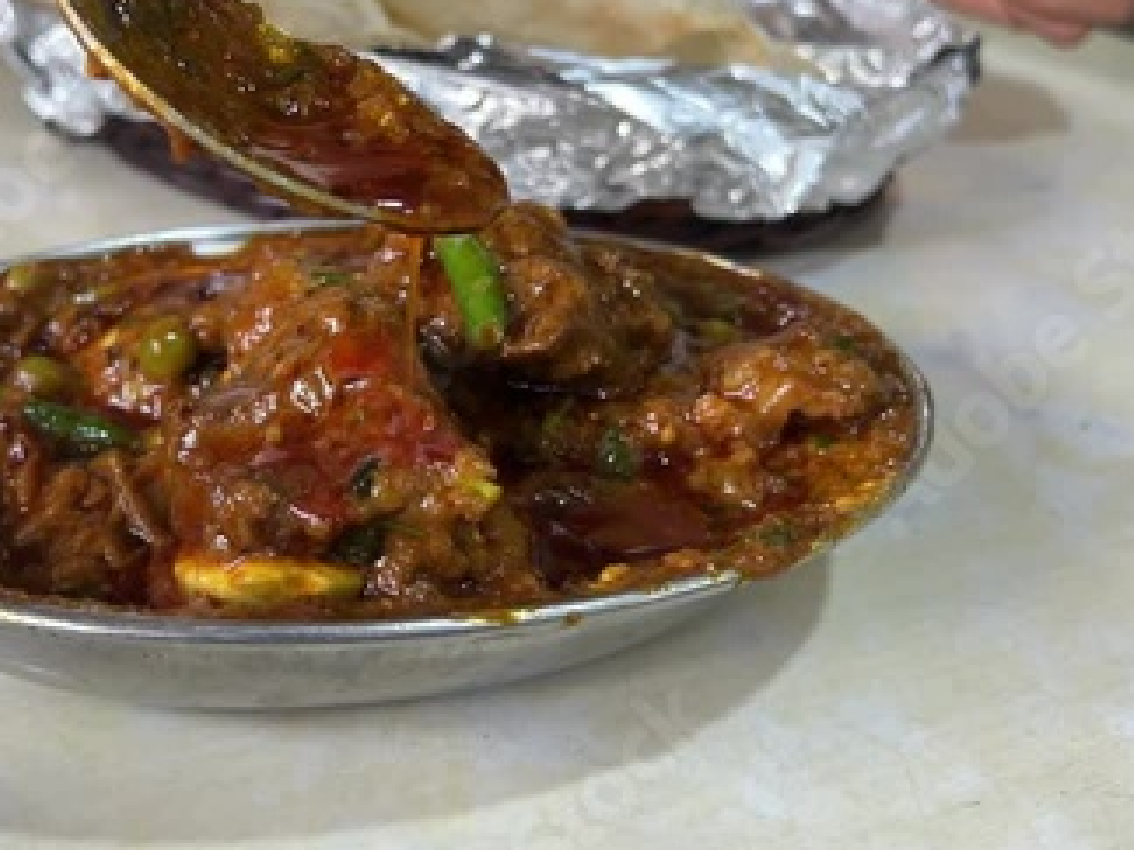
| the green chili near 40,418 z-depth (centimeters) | 54.0 |
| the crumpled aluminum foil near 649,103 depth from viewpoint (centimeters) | 66.7 |
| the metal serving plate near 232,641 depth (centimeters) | 45.6 |
